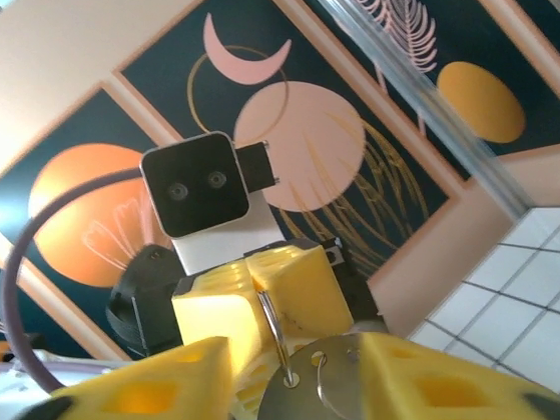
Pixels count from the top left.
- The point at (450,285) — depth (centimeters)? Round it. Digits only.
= 79
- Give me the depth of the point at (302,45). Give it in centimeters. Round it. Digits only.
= 76
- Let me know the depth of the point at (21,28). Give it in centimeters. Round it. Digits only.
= 70
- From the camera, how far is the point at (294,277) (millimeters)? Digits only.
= 109
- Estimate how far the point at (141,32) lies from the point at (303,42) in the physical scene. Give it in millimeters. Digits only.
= 300
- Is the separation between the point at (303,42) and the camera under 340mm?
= No
